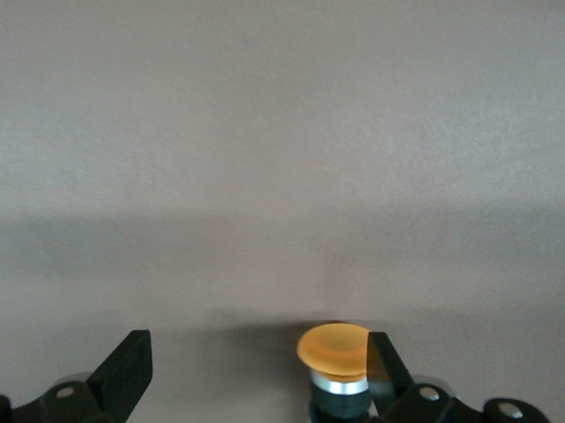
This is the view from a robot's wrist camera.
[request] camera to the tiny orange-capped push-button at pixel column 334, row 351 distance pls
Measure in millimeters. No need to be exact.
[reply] 158 millimeters.
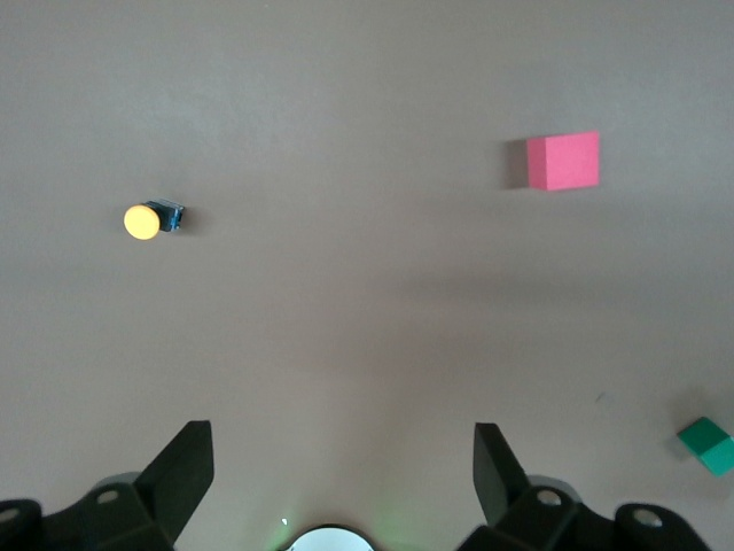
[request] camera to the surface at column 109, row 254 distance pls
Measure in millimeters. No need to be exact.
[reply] 588 millimeters.
